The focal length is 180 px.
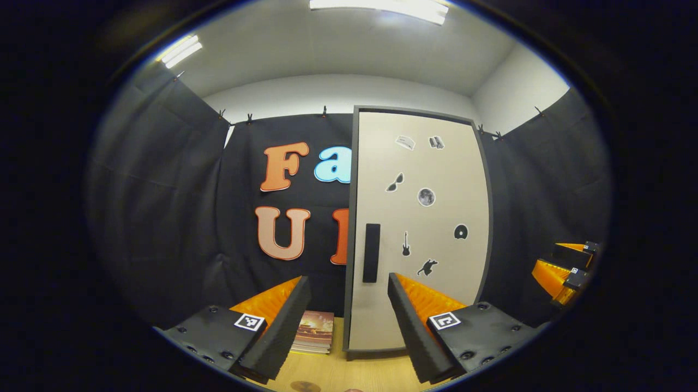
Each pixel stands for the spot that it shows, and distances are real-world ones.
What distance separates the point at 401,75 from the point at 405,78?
8.8 centimetres

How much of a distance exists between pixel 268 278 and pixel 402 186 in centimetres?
91.2

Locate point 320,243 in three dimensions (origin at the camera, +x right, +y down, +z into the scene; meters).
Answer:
(-0.139, 0.261, 0.839)

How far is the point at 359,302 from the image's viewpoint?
356mm

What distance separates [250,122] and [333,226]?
105.0cm

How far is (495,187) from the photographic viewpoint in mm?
831

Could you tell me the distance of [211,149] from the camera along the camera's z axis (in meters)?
0.824

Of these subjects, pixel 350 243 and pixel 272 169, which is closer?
pixel 350 243

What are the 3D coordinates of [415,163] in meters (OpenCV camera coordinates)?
(0.170, -0.097, 0.410)

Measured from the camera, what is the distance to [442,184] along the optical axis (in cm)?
39.5

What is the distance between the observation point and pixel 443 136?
0.418 m

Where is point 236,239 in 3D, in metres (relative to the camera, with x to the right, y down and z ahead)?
(-0.658, 0.282, 0.849)

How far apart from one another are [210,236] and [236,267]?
0.860 ft

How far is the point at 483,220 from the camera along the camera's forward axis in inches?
14.50

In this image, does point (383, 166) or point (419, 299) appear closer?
point (419, 299)

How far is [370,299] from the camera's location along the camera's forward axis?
0.356m

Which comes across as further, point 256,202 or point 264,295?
point 256,202

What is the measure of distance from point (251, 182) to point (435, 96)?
2320 mm

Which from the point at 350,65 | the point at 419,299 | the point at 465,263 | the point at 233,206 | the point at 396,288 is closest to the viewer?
the point at 419,299

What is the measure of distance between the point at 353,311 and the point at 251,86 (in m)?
2.927

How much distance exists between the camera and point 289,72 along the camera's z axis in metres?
1.670

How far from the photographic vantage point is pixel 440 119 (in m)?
0.427

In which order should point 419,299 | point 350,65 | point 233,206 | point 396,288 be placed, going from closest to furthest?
point 419,299 < point 396,288 < point 233,206 < point 350,65
